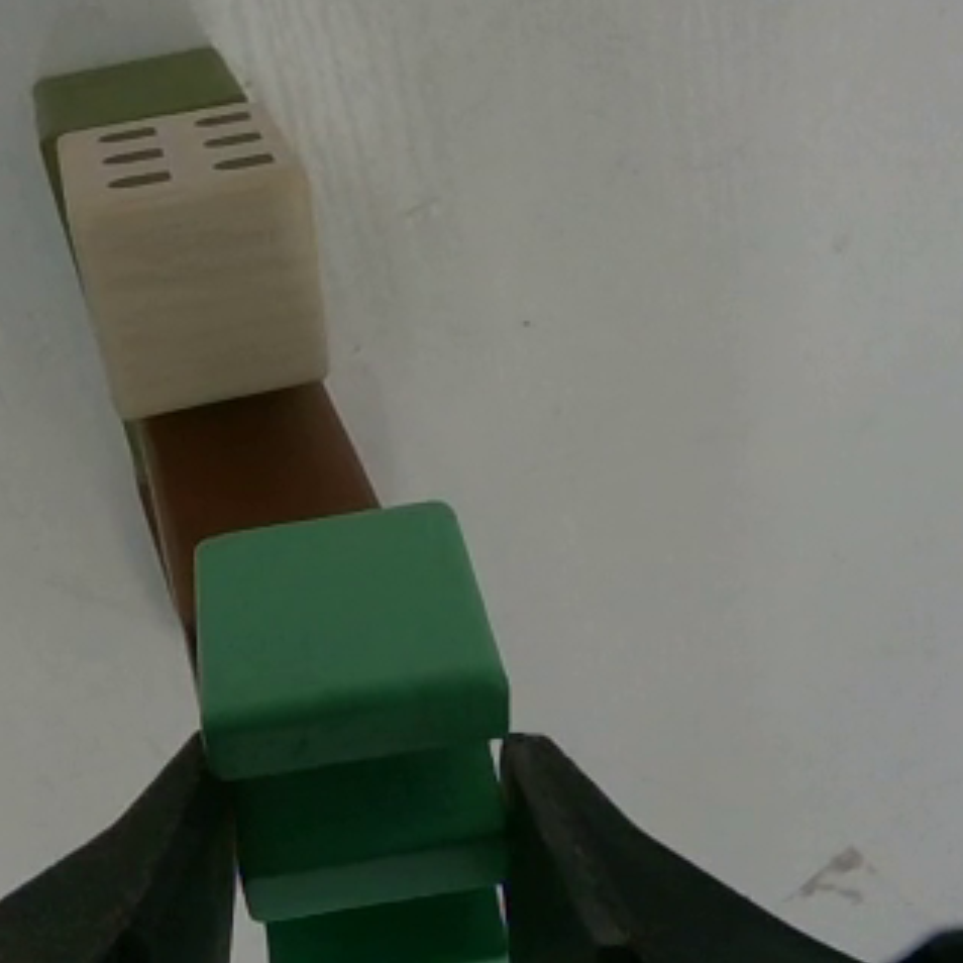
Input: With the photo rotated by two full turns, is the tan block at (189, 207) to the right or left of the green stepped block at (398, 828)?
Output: left
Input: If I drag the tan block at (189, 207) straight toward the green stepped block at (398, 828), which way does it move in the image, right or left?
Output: right
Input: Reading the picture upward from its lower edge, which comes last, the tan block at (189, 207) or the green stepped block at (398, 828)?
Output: the tan block
